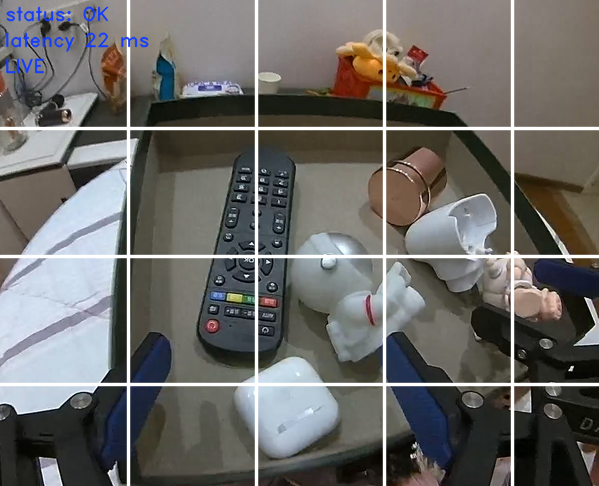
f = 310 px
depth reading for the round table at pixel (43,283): 16cm
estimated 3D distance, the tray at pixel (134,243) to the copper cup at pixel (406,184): 17cm
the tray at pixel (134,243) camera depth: 15cm
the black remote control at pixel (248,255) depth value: 18cm
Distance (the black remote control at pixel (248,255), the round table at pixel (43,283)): 14cm
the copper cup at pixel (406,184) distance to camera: 20cm
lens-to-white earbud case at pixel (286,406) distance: 13cm
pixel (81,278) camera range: 16cm
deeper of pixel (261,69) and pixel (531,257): pixel (261,69)
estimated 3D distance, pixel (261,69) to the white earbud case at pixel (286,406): 106cm
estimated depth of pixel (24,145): 62cm
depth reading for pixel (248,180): 21cm
